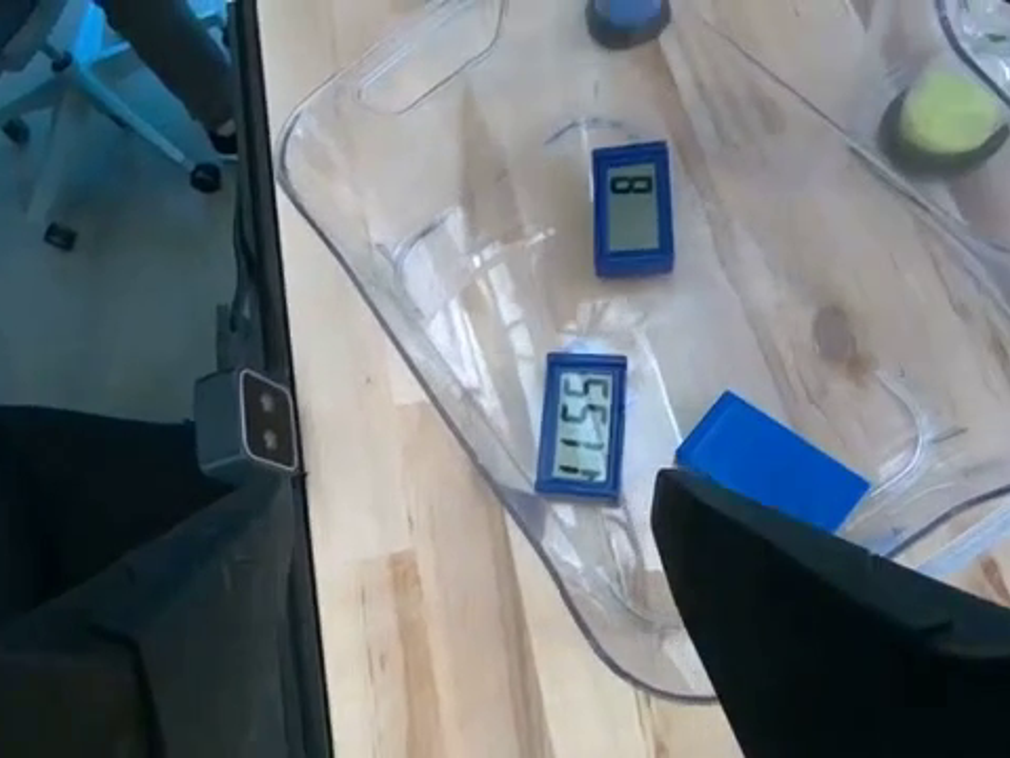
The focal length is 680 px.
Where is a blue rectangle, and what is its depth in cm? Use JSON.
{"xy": [564, 361], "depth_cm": 29.8}
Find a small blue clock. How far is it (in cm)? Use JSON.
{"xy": [579, 472], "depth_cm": 28.3}
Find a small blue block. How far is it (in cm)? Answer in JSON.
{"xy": [741, 449], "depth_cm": 26.6}
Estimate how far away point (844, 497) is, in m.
0.251
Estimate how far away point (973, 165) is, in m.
0.291
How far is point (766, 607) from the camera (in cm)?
7.8
